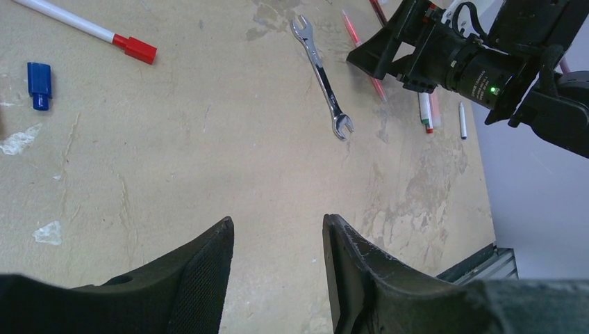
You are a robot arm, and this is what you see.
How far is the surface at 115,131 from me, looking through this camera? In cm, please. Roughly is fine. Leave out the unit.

25

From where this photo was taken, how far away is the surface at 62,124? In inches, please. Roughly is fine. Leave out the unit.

9

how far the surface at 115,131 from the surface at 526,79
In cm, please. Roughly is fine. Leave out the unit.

39

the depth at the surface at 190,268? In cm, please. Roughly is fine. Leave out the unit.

8

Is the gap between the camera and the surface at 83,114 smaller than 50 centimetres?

yes

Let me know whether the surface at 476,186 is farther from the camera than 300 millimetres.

yes

